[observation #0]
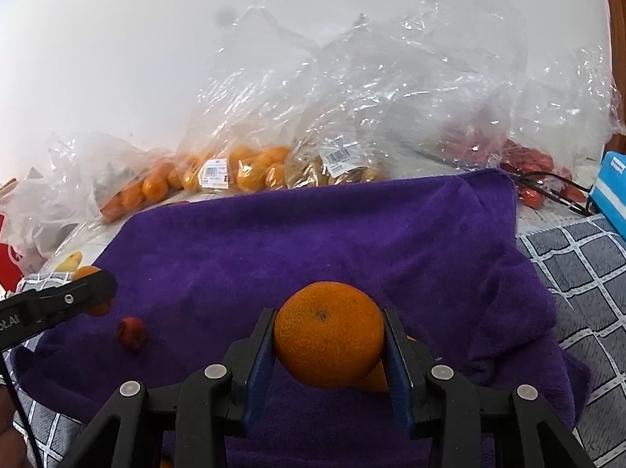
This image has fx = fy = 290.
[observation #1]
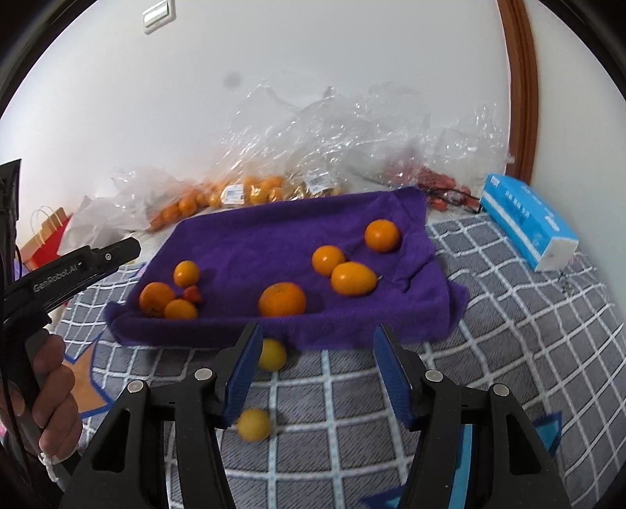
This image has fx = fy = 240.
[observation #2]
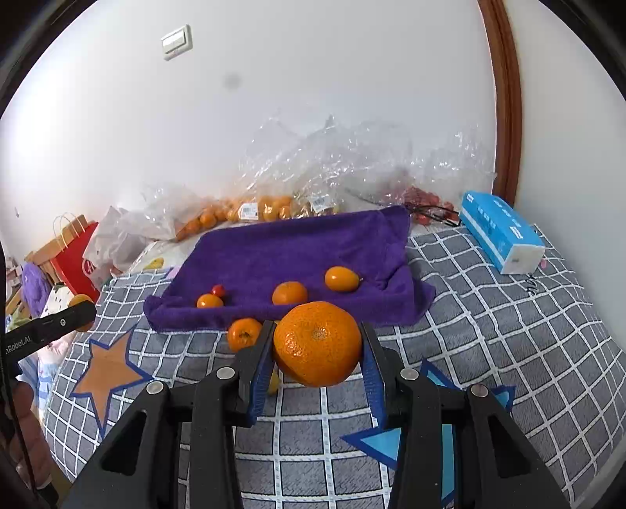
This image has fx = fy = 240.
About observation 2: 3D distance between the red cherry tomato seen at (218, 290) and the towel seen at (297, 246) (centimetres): 15.1
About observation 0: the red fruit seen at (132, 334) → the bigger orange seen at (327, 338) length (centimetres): 15.2
